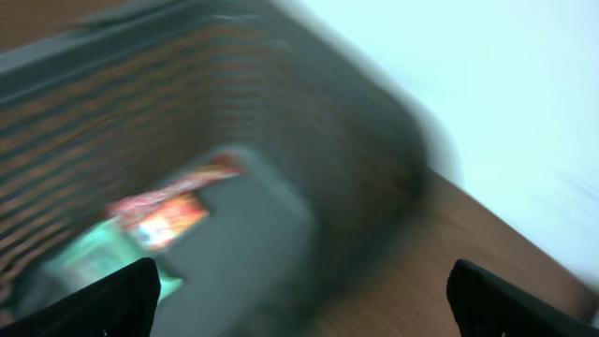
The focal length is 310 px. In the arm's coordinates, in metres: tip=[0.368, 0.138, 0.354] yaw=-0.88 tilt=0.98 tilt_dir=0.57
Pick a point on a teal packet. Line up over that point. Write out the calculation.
Teal packet: at (103, 251)
Going straight down, the gripper lands at: (252, 322)
Gap right in the picture ≈ -0.198 m
Gap up in the picture ≈ 0.078 m
Picture right, in the arm's axes = (cos(yaw), sin(yaw)) = (cos(-0.88), sin(-0.88)) = (0.637, -0.771)
Picture up, in the arm's axes = (-sin(yaw), cos(yaw)) = (0.771, 0.637)
Move = gap right · picture right + gap up · picture up = -0.198 · (0.637, -0.771) + 0.078 · (0.771, 0.637) = (-0.066, 0.202) m
Goal = tip + move = (0.368, 0.138) + (-0.066, 0.202) = (0.302, 0.340) m
Length of the move = √((-0.066)² + 0.202²) = 0.213 m
Lined up before moving (within 0.02 m)? 0.213 ≥ 0.02, so no
